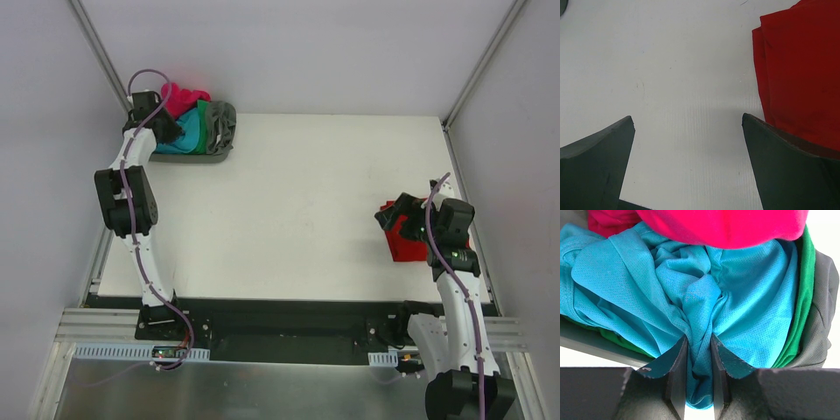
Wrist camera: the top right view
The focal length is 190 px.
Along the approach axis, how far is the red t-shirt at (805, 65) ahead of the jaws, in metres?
0.085 m
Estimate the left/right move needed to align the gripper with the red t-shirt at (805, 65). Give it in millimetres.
135 mm to the right
